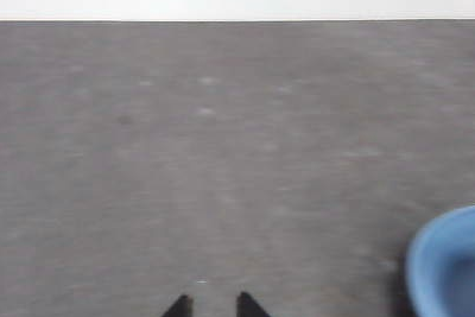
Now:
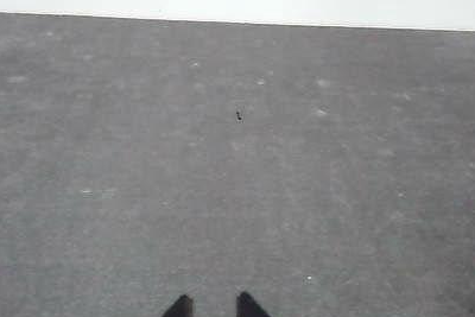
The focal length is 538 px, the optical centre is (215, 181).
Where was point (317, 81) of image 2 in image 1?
[201, 79]
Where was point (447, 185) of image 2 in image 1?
[325, 175]
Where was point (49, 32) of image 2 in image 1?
out of view
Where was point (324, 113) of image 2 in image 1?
[209, 112]
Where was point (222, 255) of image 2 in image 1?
[114, 270]
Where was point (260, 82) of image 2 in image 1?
[145, 83]
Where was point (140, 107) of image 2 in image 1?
[19, 118]
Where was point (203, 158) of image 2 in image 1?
[90, 169]
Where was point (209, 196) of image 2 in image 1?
[98, 209]
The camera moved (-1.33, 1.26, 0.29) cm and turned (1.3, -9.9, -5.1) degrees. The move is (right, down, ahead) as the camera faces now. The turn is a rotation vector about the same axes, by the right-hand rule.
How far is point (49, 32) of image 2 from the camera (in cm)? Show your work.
Same point in image 1: out of view, so can't triangulate
Estimated depth: about 64.6 cm
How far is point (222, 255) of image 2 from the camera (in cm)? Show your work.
Same point in image 1: (114, 270)
Lens distortion: small
With the camera's turn undone = (114, 270) rotated by (-1.3, 9.9, 5.1) degrees = (200, 276)
Shift in x = 200 - 222 = -22 px
Pixels from centre = 200 - 215 = -15 px
Depth = (focal length * move right - pixels from centre * move ahead) / shift = (538 * (-1.33) - (-15) * 0.29) / (-22) = (-715.54 - (-4.35)) / (-22) = -711.19 / (-22) = 32.3 cm
